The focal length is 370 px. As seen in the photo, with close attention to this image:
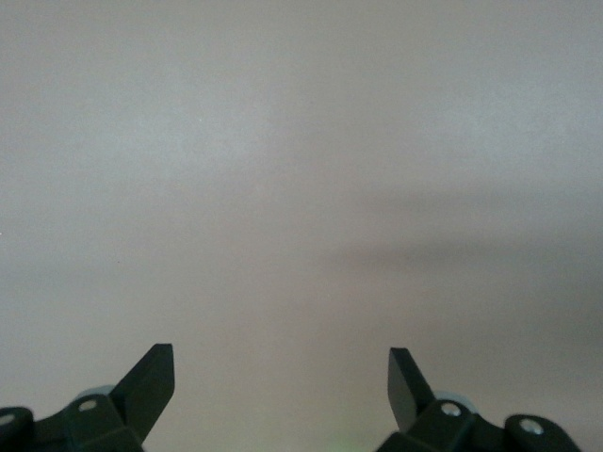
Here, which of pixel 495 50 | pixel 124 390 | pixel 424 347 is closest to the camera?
pixel 124 390

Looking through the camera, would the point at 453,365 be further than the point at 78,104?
Yes

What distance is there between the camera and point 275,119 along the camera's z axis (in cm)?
56.7

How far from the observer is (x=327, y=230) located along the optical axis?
1.956ft

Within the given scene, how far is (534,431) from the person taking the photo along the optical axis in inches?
3.67

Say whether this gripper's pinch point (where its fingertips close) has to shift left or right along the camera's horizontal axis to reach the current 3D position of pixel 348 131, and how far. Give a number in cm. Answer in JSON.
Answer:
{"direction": "right", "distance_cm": 7.8}

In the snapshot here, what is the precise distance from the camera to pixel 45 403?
65.4 centimetres

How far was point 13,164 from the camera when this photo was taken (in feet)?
1.91

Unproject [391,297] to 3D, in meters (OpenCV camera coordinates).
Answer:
(0.146, 0.113, 0.614)

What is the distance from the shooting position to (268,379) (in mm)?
642

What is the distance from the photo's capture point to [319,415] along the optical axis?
654 mm

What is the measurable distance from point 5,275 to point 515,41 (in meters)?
0.90

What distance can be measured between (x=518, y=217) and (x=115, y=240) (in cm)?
66.3

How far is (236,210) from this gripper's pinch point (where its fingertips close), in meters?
0.45

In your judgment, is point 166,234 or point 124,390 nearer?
point 124,390

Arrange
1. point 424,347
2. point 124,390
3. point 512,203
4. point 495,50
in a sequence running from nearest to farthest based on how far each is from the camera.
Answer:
point 124,390
point 495,50
point 512,203
point 424,347

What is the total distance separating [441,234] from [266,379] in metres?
0.39

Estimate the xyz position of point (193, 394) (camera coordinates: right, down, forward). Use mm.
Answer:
(-198, 294, 649)

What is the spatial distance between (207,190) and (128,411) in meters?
0.50

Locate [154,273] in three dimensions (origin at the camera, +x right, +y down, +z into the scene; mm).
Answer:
(-251, 73, 612)

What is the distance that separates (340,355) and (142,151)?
18.60 inches

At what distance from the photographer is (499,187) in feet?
1.91

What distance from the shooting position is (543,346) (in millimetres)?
626

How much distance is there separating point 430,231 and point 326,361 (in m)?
0.28

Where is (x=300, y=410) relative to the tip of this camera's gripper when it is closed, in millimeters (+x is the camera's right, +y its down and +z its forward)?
(2, 261, 488)

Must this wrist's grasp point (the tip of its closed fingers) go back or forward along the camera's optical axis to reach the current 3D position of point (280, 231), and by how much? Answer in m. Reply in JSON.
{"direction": "forward", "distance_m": 0.433}

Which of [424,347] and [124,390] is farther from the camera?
[424,347]
